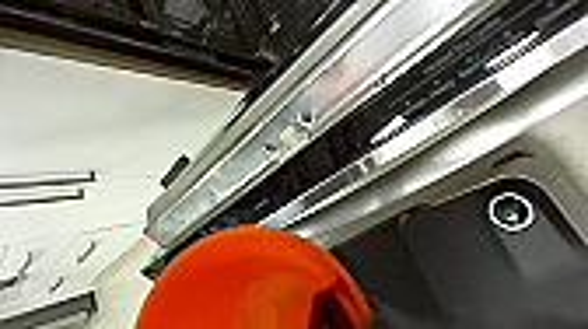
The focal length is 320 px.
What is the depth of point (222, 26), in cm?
88.1
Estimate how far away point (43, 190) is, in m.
0.927
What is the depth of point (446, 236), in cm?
53.4
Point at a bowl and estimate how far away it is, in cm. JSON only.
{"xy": [250, 281], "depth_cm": 14.7}
